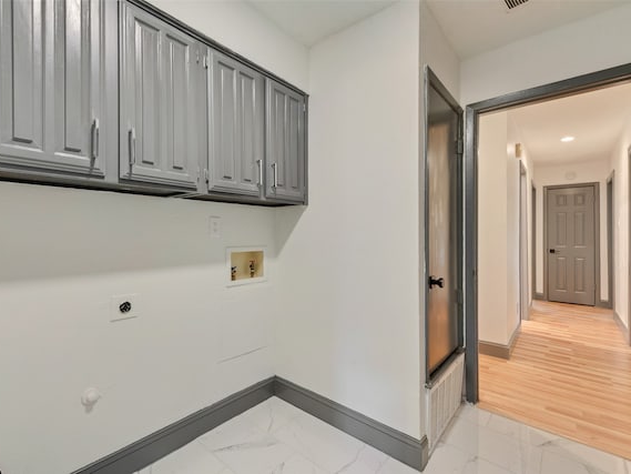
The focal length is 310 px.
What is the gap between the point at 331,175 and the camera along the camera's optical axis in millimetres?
2095

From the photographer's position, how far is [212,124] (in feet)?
5.40

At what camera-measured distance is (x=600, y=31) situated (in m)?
1.86

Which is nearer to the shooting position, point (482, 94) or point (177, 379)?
point (177, 379)

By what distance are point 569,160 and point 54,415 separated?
24.5ft

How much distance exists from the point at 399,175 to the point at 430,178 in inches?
8.7

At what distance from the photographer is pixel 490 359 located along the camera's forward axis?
3.24 meters

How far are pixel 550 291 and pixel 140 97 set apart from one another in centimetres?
731

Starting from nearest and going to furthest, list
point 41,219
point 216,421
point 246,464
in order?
1. point 41,219
2. point 246,464
3. point 216,421

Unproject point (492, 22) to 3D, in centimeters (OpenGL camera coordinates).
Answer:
(110, 133, -197)

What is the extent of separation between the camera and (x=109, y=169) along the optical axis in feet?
4.19

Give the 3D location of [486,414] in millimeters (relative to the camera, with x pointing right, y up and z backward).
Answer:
(1200, -1248, -2223)

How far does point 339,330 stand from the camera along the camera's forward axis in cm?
205

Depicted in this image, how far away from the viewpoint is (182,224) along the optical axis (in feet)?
6.10

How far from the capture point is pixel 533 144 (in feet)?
15.6

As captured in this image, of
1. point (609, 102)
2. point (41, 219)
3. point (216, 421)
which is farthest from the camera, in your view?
point (609, 102)

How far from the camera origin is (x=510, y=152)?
3.48m

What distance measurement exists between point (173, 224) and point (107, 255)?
0.38 meters

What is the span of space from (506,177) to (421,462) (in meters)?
2.77

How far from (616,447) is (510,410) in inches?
21.6

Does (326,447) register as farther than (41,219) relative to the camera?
Yes

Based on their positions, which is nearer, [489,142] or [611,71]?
[611,71]

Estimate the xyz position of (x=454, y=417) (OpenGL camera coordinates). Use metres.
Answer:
(0.95, -1.24, -2.17)
